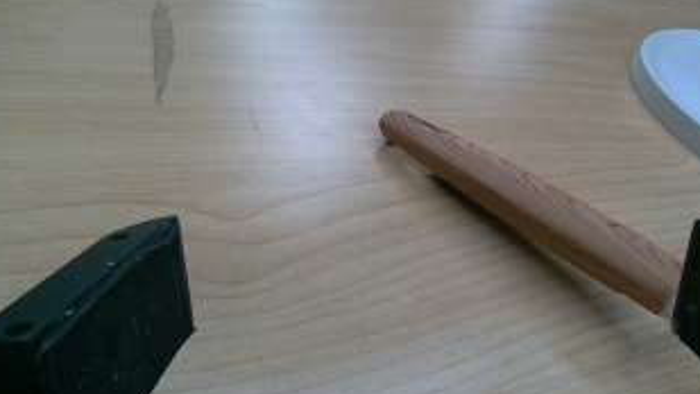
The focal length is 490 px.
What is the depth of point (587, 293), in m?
0.164
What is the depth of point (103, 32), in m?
0.216
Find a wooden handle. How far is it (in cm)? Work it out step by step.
Pixel: (544, 213)
Edge pixels: (515, 228), (543, 181)
Size in pixels = √((543 - 515)² + (228 - 181)²) = 55 px
Physical size ≈ 1.8 cm
Distance = focal length × physical size / size in pixels = 490 × 1.8 / 55 = 16.0 cm
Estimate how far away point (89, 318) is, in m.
0.061
